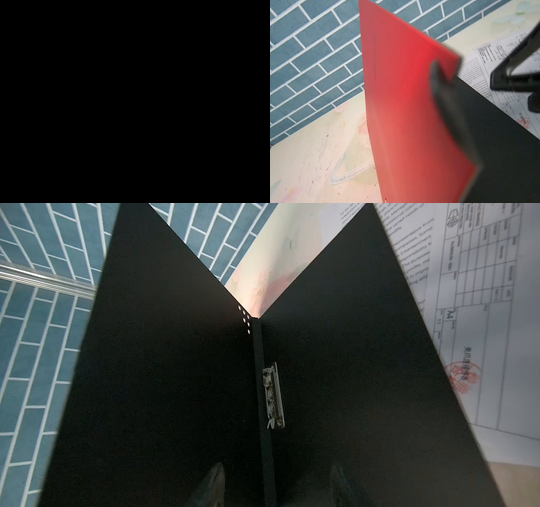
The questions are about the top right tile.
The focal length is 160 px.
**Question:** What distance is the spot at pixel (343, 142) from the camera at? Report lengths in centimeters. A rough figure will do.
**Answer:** 40 cm

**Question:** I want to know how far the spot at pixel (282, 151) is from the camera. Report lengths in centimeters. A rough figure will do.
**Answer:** 51 cm

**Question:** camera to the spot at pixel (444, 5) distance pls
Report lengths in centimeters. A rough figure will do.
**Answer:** 52 cm

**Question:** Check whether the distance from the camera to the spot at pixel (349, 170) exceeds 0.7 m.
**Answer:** no

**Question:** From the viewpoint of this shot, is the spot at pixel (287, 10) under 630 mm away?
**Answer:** yes

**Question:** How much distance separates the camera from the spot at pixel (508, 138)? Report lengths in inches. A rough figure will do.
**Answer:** 9 in

